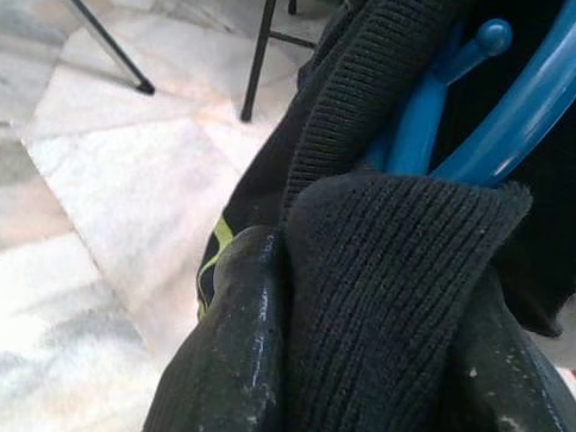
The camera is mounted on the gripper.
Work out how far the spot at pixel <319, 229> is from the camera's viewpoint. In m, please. Depth: 0.066 m.
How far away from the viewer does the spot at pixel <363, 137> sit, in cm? The camera is 8.9 cm from the spot at pixel <363, 137>.
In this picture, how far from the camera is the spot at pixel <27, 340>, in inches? About 28.9 in.
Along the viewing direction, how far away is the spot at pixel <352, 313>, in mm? That's 60 mm.
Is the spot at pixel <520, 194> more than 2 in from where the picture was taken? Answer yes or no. yes
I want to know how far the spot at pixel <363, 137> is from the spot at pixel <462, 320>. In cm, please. Close to 4.1 cm.
